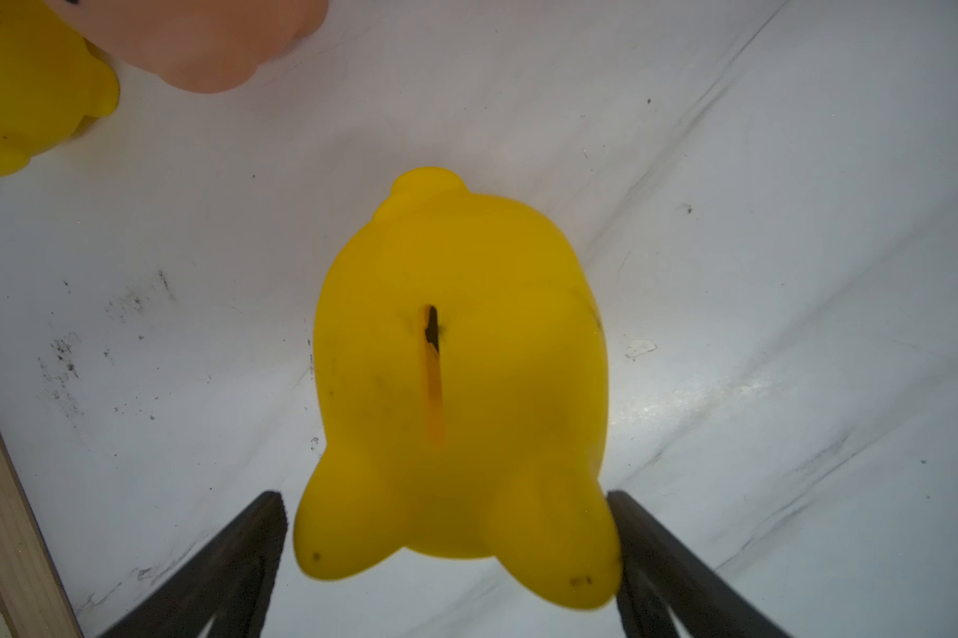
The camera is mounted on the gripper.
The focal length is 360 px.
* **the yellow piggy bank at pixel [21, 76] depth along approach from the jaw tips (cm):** 11.8
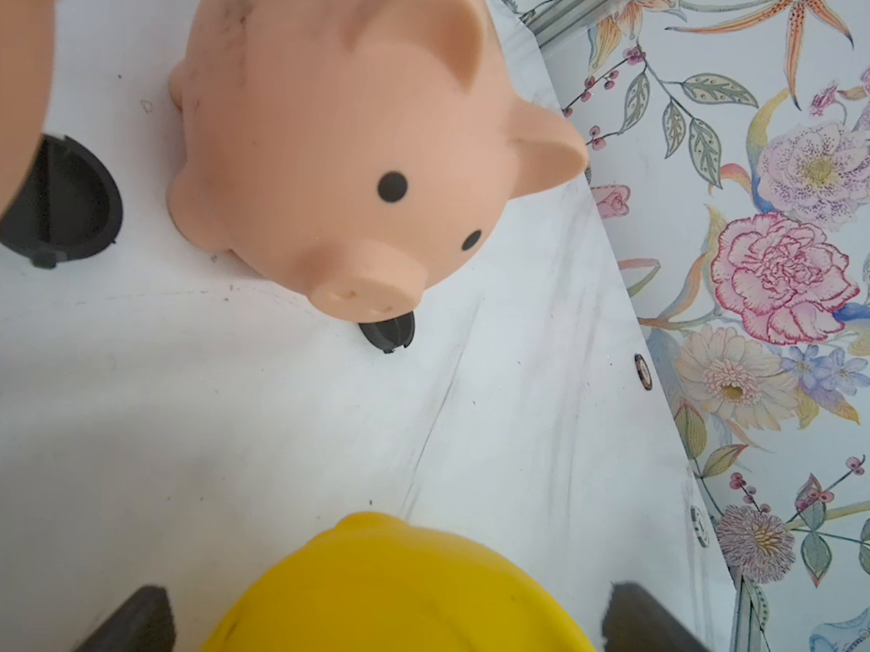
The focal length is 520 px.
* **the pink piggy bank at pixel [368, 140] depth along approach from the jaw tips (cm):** 6.5
